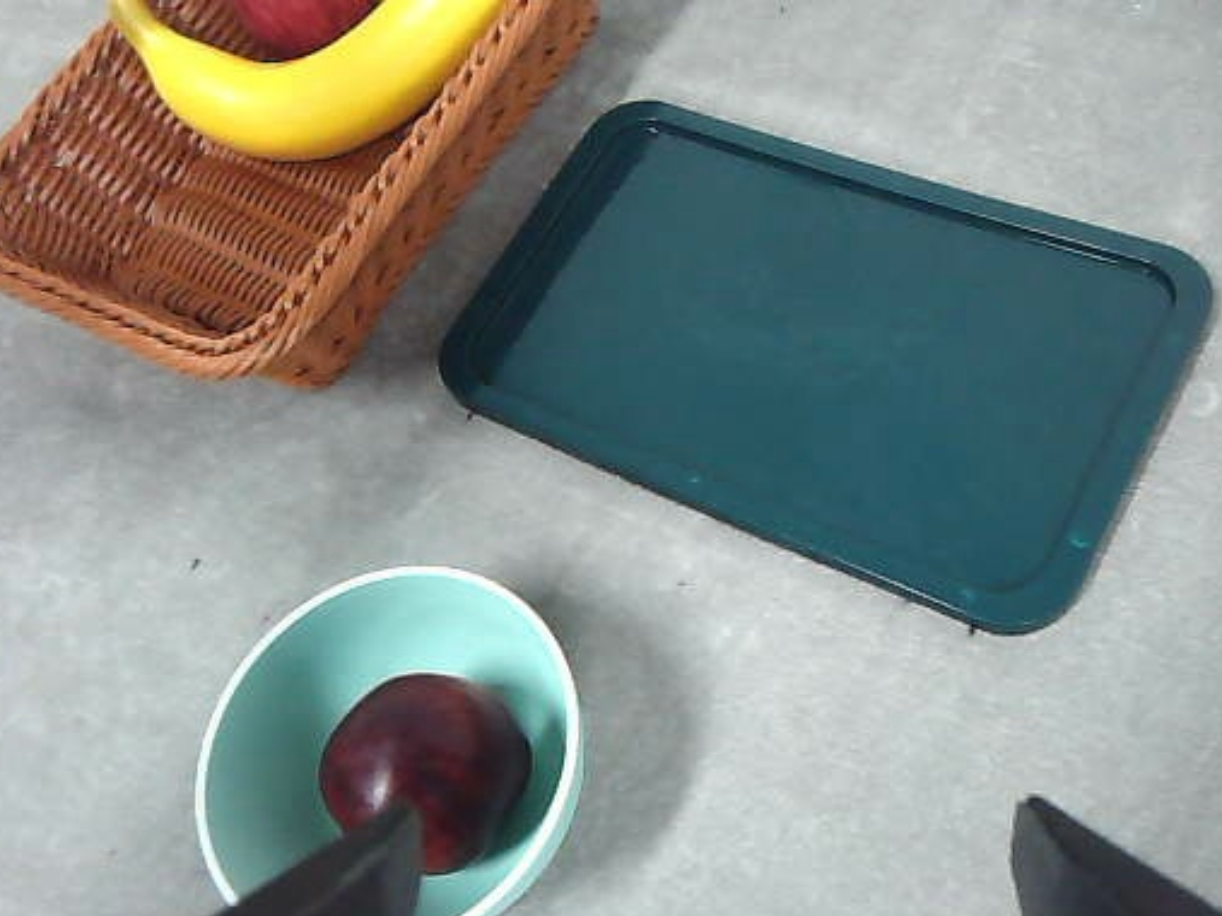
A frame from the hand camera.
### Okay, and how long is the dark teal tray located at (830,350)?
approximately 0.271 m

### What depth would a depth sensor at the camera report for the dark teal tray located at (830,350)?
approximately 0.415 m

